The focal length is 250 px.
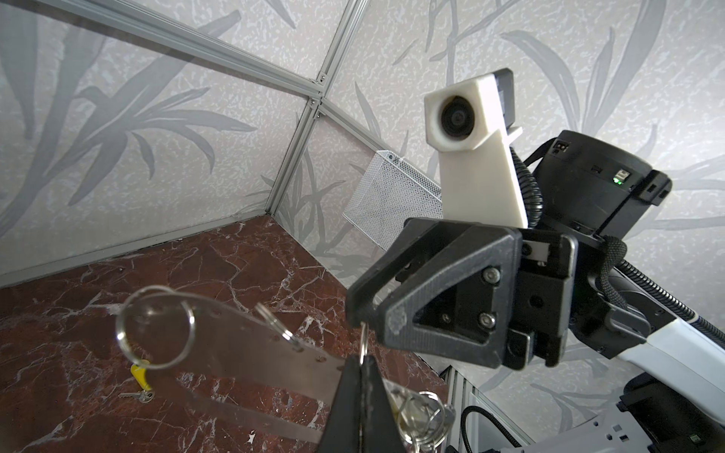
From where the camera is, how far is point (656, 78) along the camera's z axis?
17.95 inches

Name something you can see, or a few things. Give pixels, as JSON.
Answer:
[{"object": "keyring", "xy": [192, 329]}, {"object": "keys", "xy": [139, 376]}, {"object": "small ring", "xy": [363, 339]}]

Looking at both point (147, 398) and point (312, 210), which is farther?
point (312, 210)

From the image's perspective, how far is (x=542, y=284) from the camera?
0.429 ft

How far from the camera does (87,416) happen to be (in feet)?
1.047

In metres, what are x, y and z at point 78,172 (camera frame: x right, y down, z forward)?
(-0.443, -0.078, 0.397)

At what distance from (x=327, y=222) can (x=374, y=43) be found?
47.5cm

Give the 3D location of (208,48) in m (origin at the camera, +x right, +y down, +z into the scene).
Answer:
(-0.251, -0.273, 0.417)

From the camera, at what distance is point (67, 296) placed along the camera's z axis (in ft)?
1.297

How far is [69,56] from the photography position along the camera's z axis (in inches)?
12.47

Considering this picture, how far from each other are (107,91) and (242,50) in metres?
0.225

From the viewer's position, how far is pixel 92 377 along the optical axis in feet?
1.135

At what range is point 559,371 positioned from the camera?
625 mm

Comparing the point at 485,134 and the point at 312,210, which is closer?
the point at 485,134

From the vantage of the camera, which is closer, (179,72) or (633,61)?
(179,72)

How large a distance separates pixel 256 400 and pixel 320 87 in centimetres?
67.1

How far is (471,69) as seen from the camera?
56.8cm

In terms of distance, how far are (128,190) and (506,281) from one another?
0.620 metres
